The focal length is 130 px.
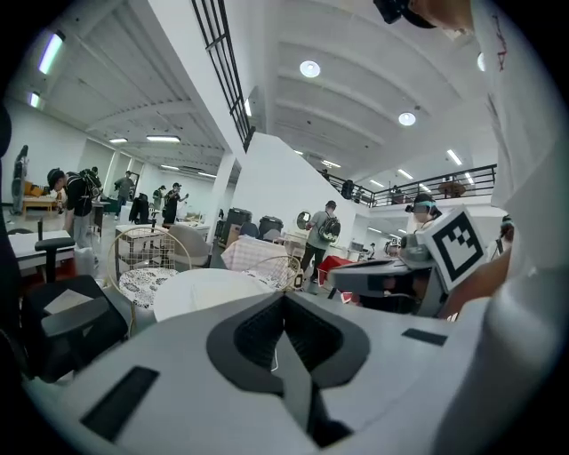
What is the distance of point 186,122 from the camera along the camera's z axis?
2.113 meters

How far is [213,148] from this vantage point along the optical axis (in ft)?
11.299

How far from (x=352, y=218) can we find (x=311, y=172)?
2.041m

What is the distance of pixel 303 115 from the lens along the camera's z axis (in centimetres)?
481.8

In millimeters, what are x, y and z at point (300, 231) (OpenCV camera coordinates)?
(501, 145, 4029)

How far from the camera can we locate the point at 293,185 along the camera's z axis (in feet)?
13.194

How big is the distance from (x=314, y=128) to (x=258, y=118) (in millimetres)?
2617

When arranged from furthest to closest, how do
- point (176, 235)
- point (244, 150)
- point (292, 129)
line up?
1. point (292, 129)
2. point (244, 150)
3. point (176, 235)

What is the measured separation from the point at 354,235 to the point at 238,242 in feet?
21.971

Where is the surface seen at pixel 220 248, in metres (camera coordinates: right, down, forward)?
(-1.650, 0.566, 3.279)

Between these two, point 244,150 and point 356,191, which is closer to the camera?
point 244,150

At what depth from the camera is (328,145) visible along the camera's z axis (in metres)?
6.322

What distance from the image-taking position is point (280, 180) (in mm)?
3982

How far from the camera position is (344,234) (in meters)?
4.229

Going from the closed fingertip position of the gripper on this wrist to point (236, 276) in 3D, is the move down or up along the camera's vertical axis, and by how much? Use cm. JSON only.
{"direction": "down", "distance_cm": 21.7}

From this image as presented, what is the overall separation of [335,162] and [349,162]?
866 millimetres

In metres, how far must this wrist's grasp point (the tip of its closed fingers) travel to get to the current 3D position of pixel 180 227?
1.197

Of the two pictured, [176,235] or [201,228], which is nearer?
[176,235]

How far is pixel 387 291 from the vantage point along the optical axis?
123 mm

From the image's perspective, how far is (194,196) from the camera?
5382 mm

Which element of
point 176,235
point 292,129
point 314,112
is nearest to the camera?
point 176,235

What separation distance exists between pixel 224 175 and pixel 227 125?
1.171 m

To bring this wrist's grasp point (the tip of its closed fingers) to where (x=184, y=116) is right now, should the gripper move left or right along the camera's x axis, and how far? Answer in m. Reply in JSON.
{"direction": "left", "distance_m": 2.083}

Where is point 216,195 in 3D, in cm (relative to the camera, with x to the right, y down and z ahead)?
(-164.2, -76.8, 300.3)

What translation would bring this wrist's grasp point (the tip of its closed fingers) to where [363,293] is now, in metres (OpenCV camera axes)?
(0.089, 0.030, 0.032)

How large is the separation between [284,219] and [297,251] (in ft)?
3.479

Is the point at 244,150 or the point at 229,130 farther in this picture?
the point at 244,150
